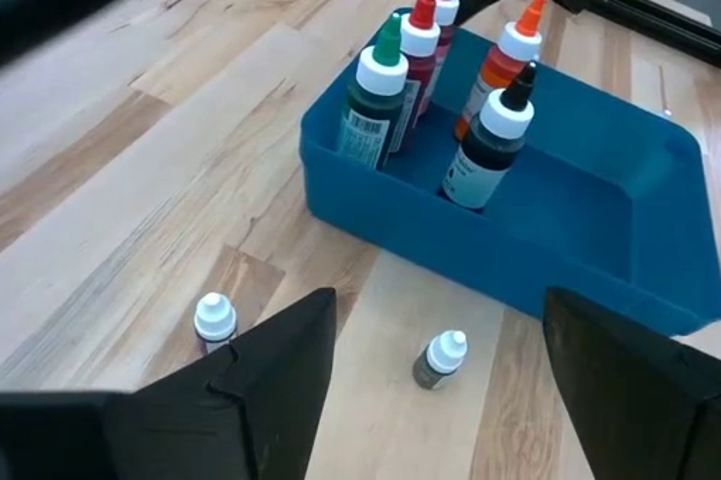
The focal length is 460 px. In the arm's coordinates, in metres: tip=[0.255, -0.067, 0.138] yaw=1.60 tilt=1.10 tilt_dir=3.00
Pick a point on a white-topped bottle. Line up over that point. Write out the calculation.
White-topped bottle: at (441, 359)
Spot straight below the gripper: (329, 466)
Offset right in the picture ≈ 0.045 m
Offset up in the picture ≈ 0.045 m
Picture right, in the arm's axes = (cos(yaw), sin(yaw)) = (cos(1.60), sin(1.60)) = (-0.029, 1.000)
Picture up, in the arm's axes = (-sin(yaw), cos(yaw)) = (-1.000, -0.029)
Move = offset right · picture right + offset up · picture up = 0.045 · (-0.029, 1.000) + 0.045 · (-1.000, -0.029) = (-0.046, 0.044) m
New position = tip + move = (0.255, -0.067) + (-0.046, 0.044) = (0.209, -0.023) m
Length of the move = √((-0.046)² + 0.044²) = 0.064 m
Lined up to begin with (within 0.02 m)? 0.064 ≥ 0.02, so no
